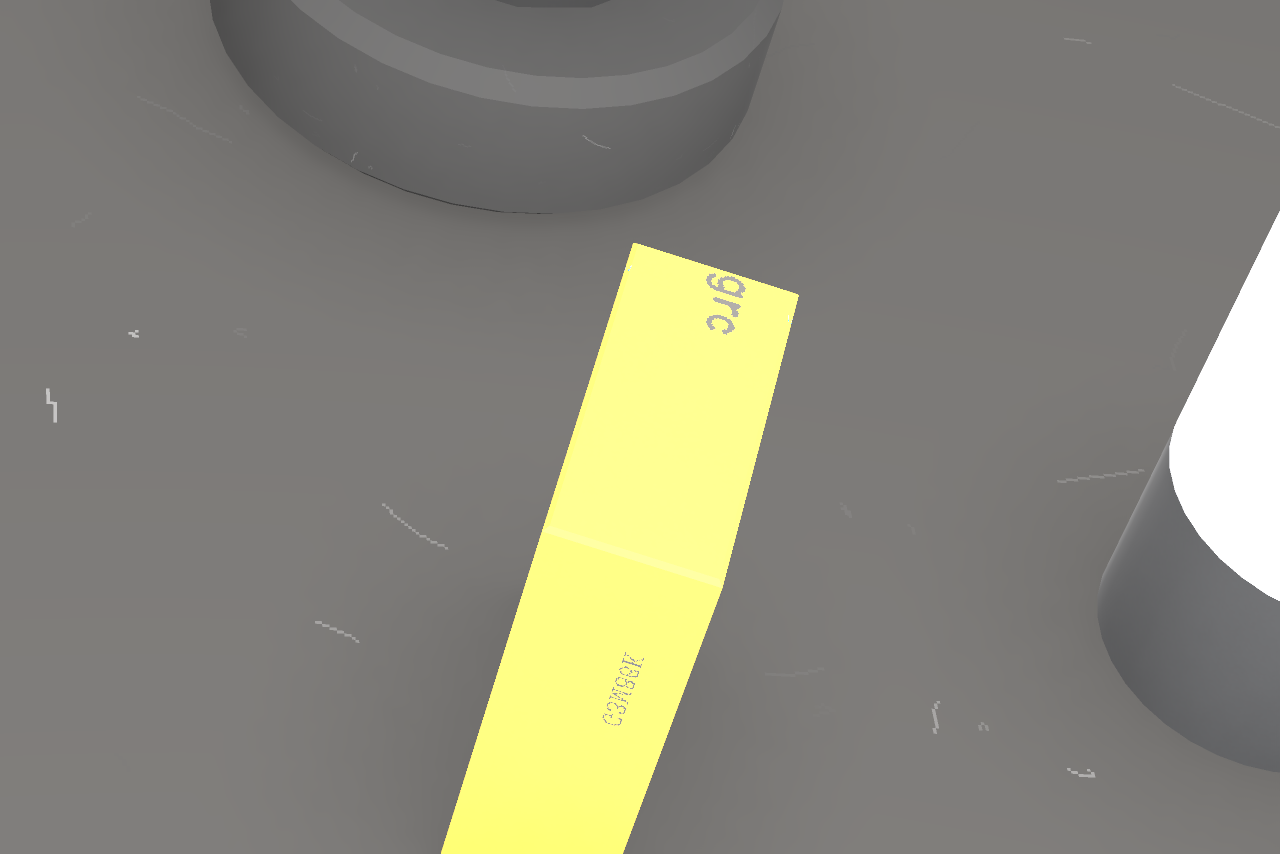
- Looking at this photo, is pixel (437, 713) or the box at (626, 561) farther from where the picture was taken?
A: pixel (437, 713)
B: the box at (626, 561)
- A: pixel (437, 713)
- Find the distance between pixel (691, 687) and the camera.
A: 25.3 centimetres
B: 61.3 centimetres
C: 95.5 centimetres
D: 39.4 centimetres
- B: 61.3 centimetres
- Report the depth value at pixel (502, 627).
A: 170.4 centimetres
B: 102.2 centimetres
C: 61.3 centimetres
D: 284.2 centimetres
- C: 61.3 centimetres
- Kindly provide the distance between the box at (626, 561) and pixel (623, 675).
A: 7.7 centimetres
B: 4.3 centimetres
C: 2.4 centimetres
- C: 2.4 centimetres
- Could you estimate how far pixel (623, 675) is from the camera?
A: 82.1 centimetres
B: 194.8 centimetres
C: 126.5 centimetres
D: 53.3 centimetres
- D: 53.3 centimetres
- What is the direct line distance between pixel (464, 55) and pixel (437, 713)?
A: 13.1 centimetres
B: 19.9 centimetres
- A: 13.1 centimetres
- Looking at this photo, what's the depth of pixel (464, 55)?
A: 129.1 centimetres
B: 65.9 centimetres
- B: 65.9 centimetres
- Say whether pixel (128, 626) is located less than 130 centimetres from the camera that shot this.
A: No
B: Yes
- B: Yes
